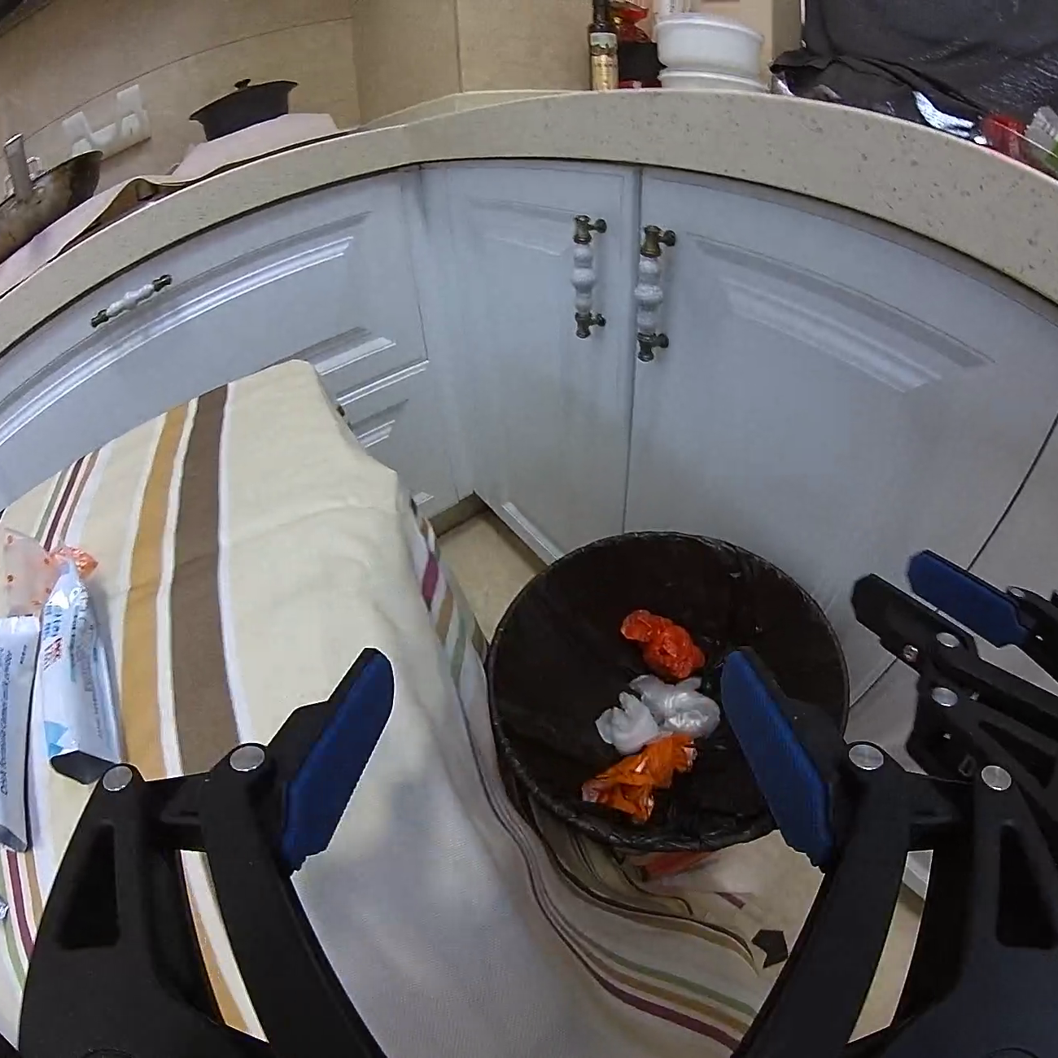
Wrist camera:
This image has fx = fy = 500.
1. Give your best guess for how wide the orange bag seen at (672, 655) is.
0.046 metres
2. If I'm looking through this camera, how far away is the orange bag seen at (672, 655)?
0.437 metres
3. how far the orange bag seen at (672, 655) from the striped cloth seen at (256, 553)
0.354 metres
4. Report the depth value at the striped cloth.
0.198 metres
